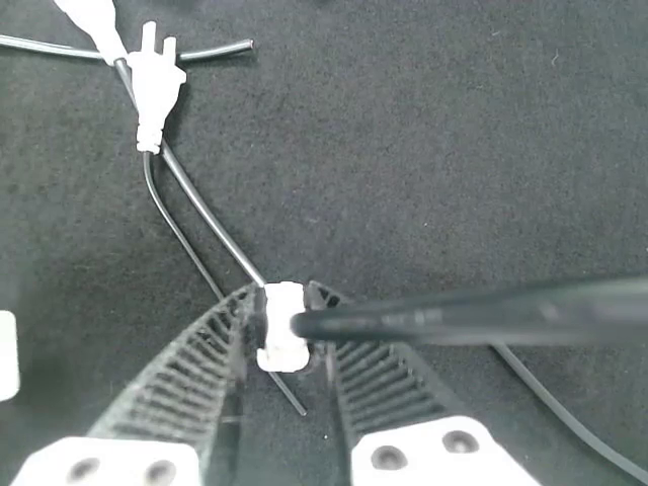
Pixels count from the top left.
Straight-line distance, the spot at 34,220 to the spot at 508,264 (cm)? No need to be exact. Digits only.

21

What's the camera depth reading for the spot at 34,220 (cm)? No need to be exact. Digits only.

19

Find the depth of the spot at 324,404. I need it in cm. No need to be exact. Digits only.

19

distance from camera to the spot at 477,25 (cm)? No need to be exact. Digits only.

22

